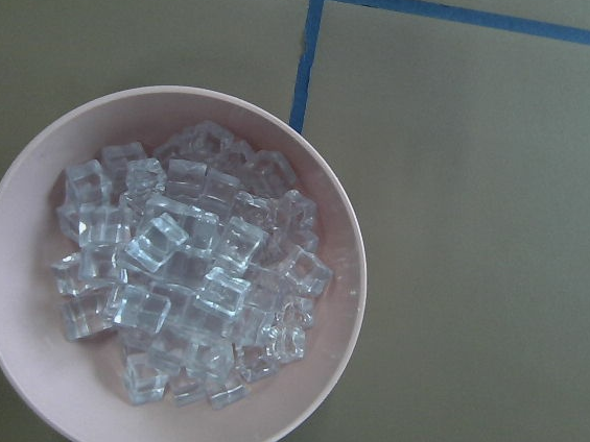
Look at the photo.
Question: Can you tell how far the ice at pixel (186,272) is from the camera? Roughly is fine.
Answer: approx. 29cm

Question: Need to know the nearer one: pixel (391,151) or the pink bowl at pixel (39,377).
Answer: the pink bowl at pixel (39,377)

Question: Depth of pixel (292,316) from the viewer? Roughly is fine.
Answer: approx. 30cm

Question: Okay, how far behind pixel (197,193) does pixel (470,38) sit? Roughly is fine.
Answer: approx. 4cm

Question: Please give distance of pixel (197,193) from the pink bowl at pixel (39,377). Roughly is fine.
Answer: approx. 13cm

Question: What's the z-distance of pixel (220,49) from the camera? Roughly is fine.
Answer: approx. 34cm

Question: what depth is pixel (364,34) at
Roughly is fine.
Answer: approx. 34cm

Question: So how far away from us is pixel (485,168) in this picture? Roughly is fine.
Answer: approx. 34cm

